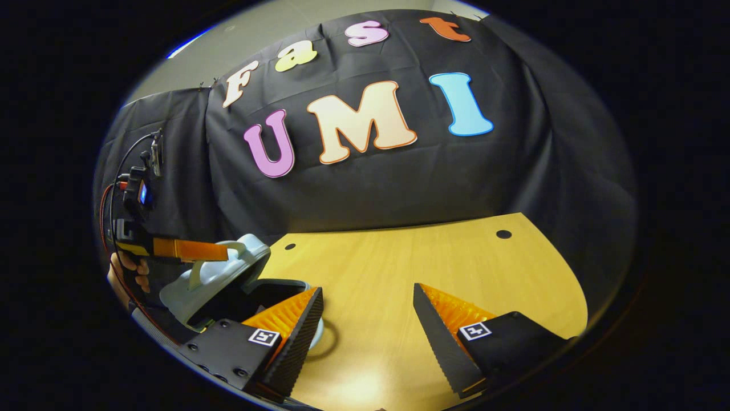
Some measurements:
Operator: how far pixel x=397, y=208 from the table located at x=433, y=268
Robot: About 12.3 inches.
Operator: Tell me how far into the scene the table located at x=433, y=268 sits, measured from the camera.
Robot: About 17.9 inches.
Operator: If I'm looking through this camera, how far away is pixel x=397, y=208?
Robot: About 27.2 inches.
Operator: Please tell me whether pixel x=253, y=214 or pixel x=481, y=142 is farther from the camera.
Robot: Pixel x=253, y=214.
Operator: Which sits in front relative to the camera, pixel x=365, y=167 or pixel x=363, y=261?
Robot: Pixel x=363, y=261.
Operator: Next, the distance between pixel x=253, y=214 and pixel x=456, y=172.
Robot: About 38.9 inches.
